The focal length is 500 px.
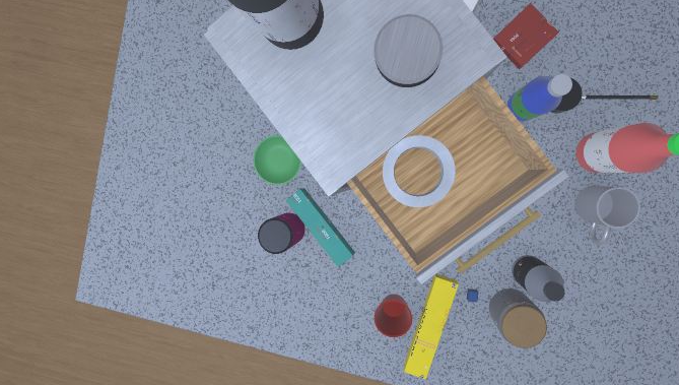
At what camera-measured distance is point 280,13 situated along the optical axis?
537 mm

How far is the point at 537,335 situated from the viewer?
852 millimetres

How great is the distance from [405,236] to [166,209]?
529 mm

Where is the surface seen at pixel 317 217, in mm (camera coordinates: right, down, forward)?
(-43, 50, 973)

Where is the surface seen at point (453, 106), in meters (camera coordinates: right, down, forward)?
(0.182, -0.138, 0.804)

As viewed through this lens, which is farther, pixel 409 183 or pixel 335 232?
pixel 335 232

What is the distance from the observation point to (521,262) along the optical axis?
936mm

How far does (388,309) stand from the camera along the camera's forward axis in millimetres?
1004

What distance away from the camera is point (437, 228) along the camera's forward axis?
2.672 feet

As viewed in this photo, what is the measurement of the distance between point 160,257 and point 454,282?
0.610 meters

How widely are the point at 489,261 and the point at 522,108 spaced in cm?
30.4

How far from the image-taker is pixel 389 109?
2.176ft

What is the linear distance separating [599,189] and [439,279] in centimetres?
32.5

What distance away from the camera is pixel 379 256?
39.62 inches

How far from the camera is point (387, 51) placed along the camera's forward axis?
0.626m
